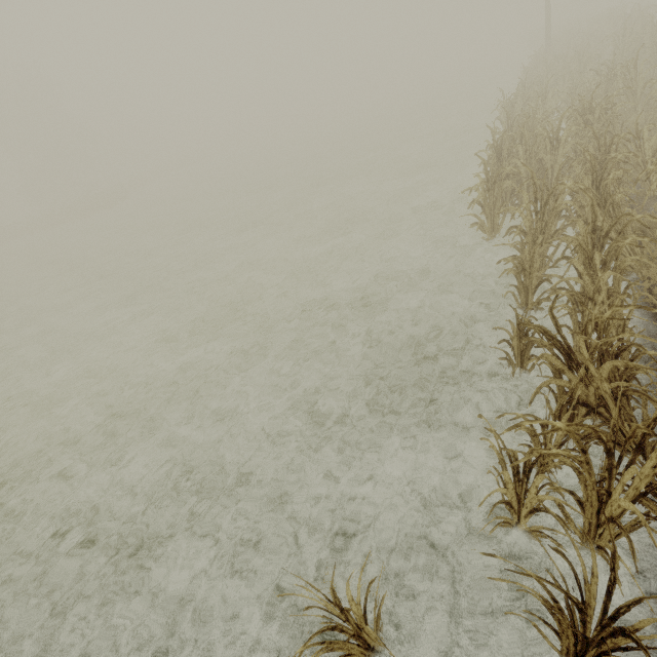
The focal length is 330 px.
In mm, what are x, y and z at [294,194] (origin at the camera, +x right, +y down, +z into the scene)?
(-1897, -7392, 18125)

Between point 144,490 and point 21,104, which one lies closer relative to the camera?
point 144,490

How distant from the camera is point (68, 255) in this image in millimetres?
23812

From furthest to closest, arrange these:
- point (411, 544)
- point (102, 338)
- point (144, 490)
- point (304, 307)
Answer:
point (102, 338)
point (304, 307)
point (144, 490)
point (411, 544)

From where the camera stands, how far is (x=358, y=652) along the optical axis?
2.42m

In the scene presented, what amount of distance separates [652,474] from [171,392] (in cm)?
701

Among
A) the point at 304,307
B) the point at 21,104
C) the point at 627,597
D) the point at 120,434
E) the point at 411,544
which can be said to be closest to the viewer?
the point at 627,597

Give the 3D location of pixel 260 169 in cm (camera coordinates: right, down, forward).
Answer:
(-629, -1462, 3028)

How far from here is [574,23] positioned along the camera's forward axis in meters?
29.4

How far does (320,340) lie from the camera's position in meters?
6.54

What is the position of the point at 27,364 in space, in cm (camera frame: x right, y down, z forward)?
(-935, 113, 1020)

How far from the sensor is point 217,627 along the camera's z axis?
3248mm

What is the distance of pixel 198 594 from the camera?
11.6 feet

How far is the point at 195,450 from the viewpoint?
5242mm

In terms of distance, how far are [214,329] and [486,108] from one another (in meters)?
22.3

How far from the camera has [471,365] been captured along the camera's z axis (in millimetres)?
4828

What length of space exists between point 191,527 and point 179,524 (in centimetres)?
22

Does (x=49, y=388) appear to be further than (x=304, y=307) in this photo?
Yes

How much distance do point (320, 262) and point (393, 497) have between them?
7.13 meters

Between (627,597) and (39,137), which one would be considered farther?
(39,137)
